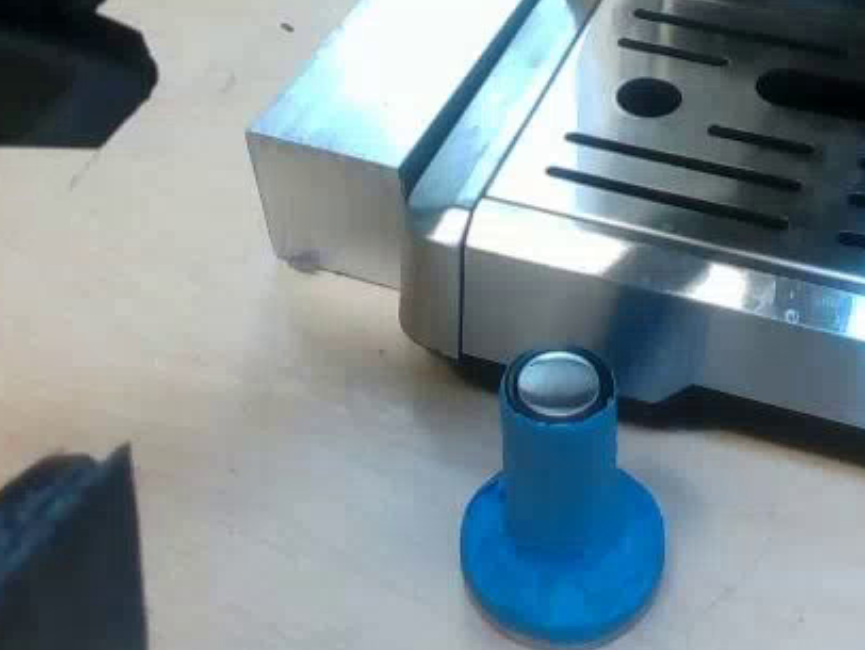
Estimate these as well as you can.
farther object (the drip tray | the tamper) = The drip tray.
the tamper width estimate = 0.05 m.
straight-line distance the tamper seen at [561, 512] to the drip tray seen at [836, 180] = 0.12 m.
